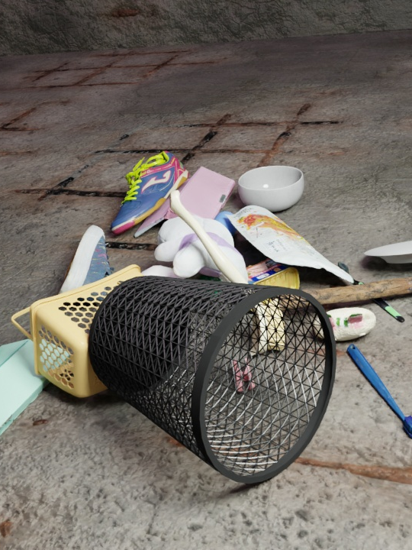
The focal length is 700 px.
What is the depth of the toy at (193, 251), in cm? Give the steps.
Edges: (153, 254), (242, 254)
True span parallel to the image plane ≈ 13.8 cm
Span in pixels = 242 - 153 = 89 px
Distance = focal length · true span / span in pixels = 700 · 13.8 / 89 = 108.5 cm
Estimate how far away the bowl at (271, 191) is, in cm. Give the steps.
Edges: (237, 187), (304, 187)
True span parallel to the image plane ≈ 13.7 cm
Span in pixels = 304 - 237 = 67 px
Distance = focal length · true span / span in pixels = 700 · 13.7 / 67 = 143.1 cm
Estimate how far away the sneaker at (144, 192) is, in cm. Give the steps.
Edges: (178, 158), (110, 229)
True span parallel to the image plane ≈ 20.2 cm
Span in pixels = √((178 - 110)² + (229 - 158)²) = 98 px
Distance = focal length · true span / span in pixels = 700 · 20.2 / 98 = 144.3 cm
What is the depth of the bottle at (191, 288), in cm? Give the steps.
Edges: (165, 270), (218, 280)
True span parallel to the image plane ≈ 9.0 cm
Span in pixels = √((218 - 165)² + (280 - 270)²) = 54 px
Distance = focal length · true span / span in pixels = 700 · 9.0 / 54 = 116.7 cm
